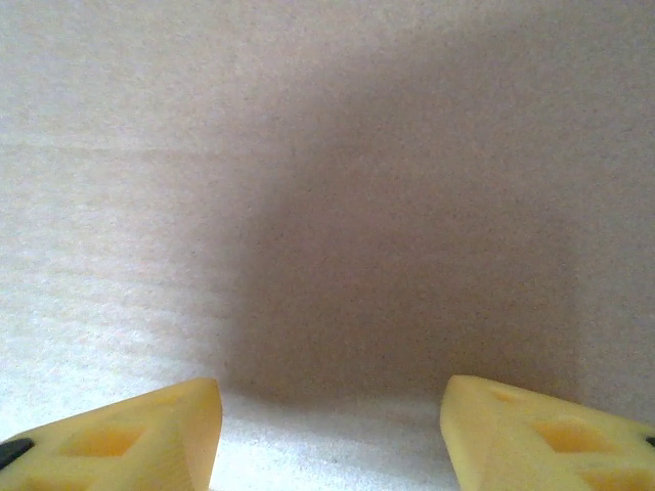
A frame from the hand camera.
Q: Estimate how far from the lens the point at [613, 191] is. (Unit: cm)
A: About 8 cm from the camera.
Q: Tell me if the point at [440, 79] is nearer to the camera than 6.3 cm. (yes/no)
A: No
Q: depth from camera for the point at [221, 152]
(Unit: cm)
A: About 11 cm.
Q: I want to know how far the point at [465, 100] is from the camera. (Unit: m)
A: The point at [465, 100] sits about 0.09 m away.
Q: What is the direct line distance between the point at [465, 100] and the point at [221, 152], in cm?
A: About 6 cm apart.
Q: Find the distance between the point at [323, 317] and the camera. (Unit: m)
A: Looks like 0.10 m.
